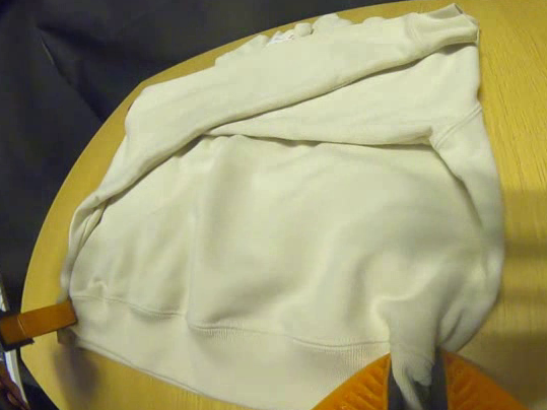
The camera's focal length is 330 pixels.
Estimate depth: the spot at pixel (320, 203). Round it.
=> Estimated at 19 centimeters.
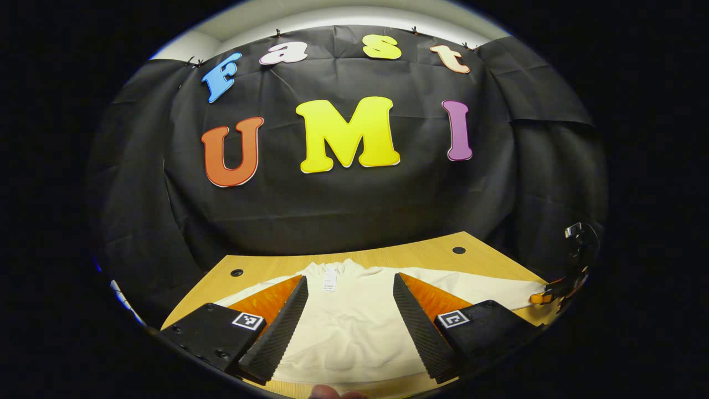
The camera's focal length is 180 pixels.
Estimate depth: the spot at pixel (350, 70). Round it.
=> Estimated at 49 centimeters.
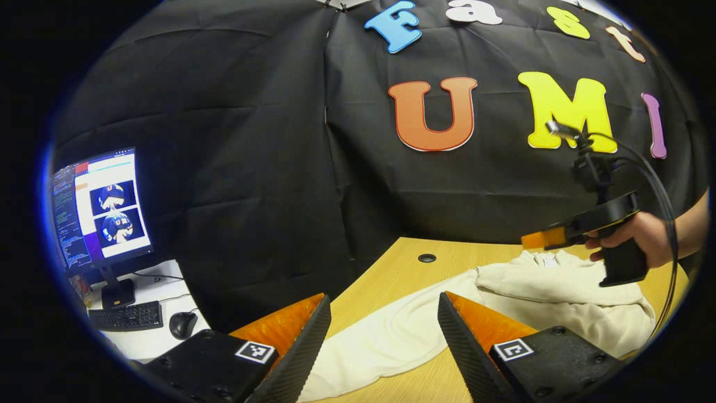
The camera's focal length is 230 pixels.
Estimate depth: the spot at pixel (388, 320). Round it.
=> Estimated at 33 centimeters.
